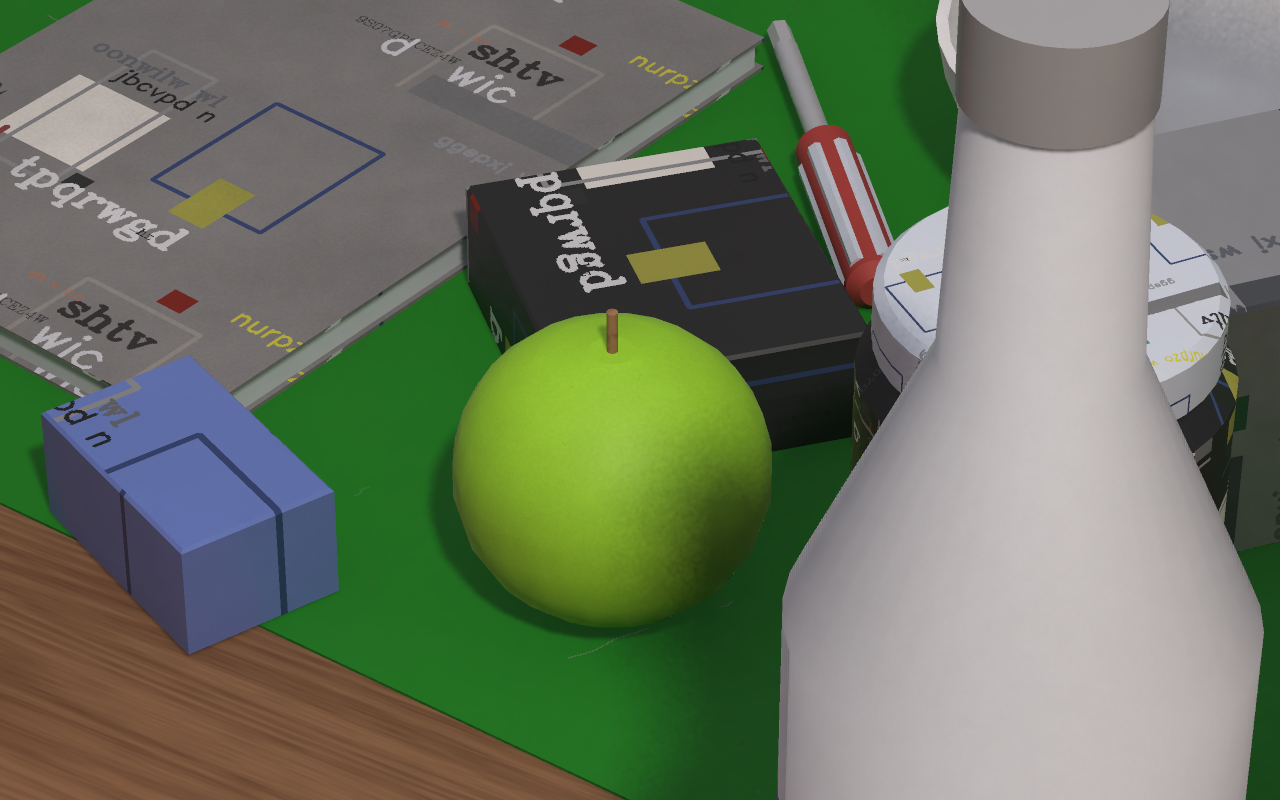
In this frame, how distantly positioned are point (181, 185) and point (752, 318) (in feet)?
0.540

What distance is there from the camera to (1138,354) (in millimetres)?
679

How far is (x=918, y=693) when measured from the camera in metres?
0.690

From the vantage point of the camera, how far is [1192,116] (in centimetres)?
116.4

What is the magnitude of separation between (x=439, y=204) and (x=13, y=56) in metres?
0.132

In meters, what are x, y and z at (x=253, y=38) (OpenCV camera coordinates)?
(-0.101, -0.094, 1.184)

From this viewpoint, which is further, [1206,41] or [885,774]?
[1206,41]

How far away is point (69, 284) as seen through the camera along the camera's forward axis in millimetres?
1095

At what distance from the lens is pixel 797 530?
1.034m

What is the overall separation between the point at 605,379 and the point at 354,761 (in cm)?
9.8

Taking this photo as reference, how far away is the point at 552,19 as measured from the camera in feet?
3.910

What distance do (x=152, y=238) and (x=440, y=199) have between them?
0.072 meters

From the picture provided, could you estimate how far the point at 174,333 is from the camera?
1079 mm

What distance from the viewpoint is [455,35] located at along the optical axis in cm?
118.5

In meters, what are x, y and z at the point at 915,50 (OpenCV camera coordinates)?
(0.073, -0.092, 1.198)

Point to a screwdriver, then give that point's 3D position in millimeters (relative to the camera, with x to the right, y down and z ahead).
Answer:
[834,180], at (48, -54, 1123)

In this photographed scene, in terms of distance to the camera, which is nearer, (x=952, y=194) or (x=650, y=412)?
(x=952, y=194)
